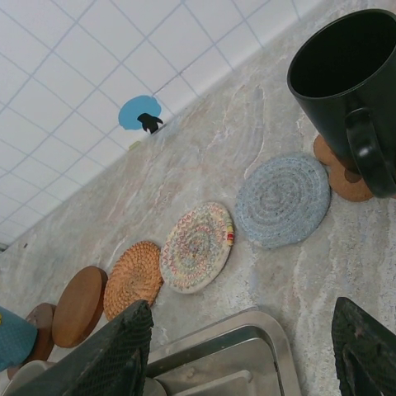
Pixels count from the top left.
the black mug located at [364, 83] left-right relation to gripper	right
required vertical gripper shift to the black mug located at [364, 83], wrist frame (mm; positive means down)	-51
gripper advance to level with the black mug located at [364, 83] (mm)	134
